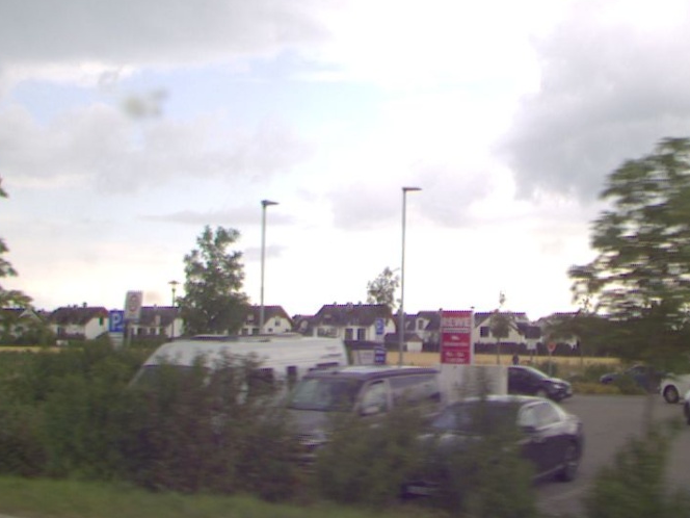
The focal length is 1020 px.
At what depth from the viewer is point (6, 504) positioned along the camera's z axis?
33.6ft

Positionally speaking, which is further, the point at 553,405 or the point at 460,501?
the point at 553,405

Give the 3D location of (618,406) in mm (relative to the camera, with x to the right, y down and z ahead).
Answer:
(10785, 5564, 39420)

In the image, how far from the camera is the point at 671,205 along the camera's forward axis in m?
11.7

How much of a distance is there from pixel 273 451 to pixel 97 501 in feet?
17.1

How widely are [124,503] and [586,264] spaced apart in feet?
19.8

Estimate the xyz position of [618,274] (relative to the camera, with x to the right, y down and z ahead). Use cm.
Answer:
(322, 18, 1183)

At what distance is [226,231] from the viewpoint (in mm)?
46972

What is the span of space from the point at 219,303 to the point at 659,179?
34826 mm

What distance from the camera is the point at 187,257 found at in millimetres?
47896

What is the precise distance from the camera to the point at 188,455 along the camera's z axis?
13.5m

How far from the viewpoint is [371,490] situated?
12313 millimetres

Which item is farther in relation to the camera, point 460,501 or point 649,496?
point 460,501

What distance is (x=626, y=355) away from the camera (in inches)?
489

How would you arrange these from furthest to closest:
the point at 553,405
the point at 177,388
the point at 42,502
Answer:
the point at 553,405, the point at 177,388, the point at 42,502

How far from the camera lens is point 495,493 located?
11544 millimetres

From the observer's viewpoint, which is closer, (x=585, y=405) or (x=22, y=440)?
(x=22, y=440)

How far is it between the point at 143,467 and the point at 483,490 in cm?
519

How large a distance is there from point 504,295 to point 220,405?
57.2 m

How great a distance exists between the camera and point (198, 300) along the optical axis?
45.7 meters

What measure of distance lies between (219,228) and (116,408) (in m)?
32.5

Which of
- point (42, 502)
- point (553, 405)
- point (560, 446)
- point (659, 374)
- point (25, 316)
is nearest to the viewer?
point (42, 502)

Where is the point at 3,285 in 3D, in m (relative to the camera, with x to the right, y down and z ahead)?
(-6.49, 0.50, 19.85)
